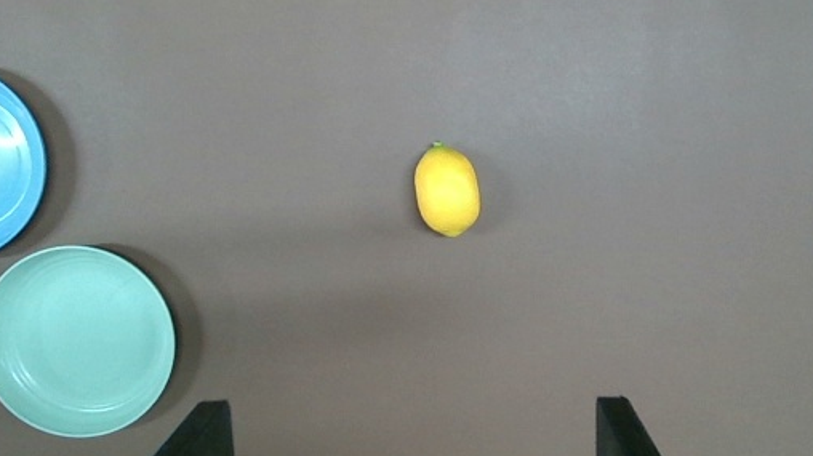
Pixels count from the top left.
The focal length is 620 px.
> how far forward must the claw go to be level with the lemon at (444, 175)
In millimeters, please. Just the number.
420
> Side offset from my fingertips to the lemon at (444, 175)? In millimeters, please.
3 right
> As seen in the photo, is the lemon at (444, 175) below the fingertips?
no
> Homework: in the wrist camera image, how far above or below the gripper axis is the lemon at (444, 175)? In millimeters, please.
17 up
